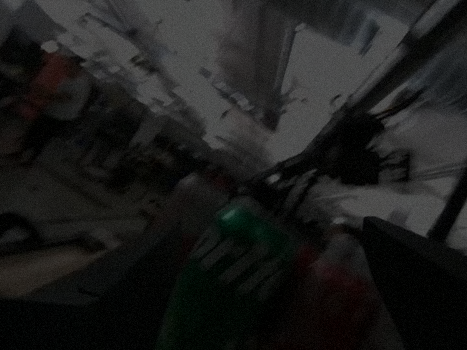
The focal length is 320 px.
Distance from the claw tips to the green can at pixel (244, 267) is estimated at 10.9 cm.
